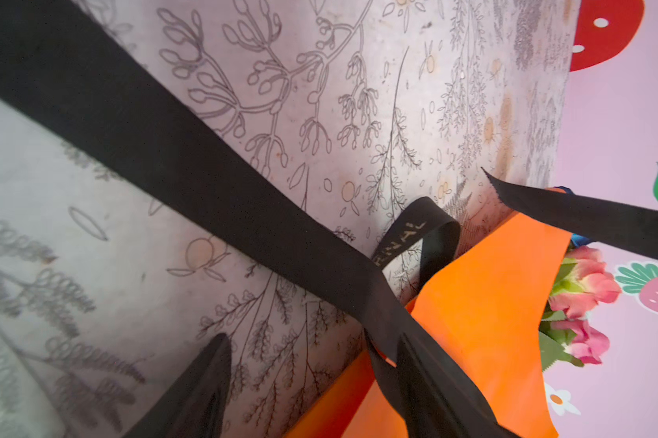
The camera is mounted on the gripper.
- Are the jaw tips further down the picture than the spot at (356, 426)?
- No.
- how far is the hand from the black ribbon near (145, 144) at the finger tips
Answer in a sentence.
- The black ribbon near (145, 144) is located 8.1 centimetres from the end effector's fingertips.
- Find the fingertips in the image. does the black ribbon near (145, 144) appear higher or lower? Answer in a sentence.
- In the image, the black ribbon near (145, 144) appears higher than the fingertips.
